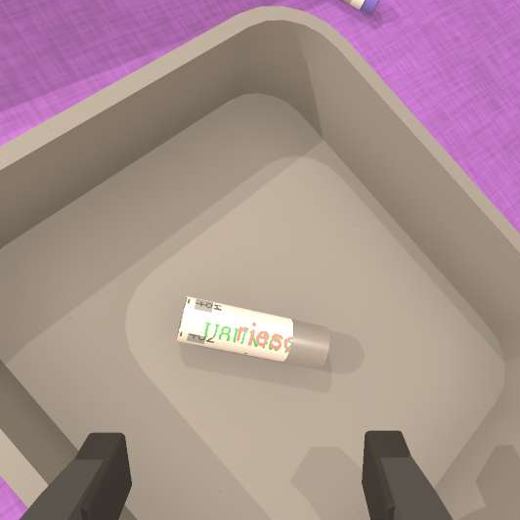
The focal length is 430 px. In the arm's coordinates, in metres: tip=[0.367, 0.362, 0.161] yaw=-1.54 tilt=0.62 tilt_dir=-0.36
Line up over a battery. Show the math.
Battery: at (253, 333)
Going straight down, the gripper lands at: (214, 426)
Error right in the picture ≈ 0.014 m
Error up in the picture ≈ 0.041 m
Picture right, in the arm's axes = (cos(yaw), sin(yaw)) = (cos(-1.54), sin(-1.54)) = (0.031, -1.000)
Picture up, in the arm's axes = (-sin(yaw), cos(yaw)) = (1.000, 0.031)
Move = error right × picture right + error up × picture up = 0.014 × (0.031, -1.000) + 0.041 × (1.000, 0.031) = (0.041, -0.013) m
New position = tip + move = (0.367, 0.362) + (0.041, -0.013) = (0.408, 0.349) m
Distance to move = √(0.041² + (-0.013)²) = 0.043 m
Already lined up (within 0.02 m)? 0.043 ≥ 0.02, so no
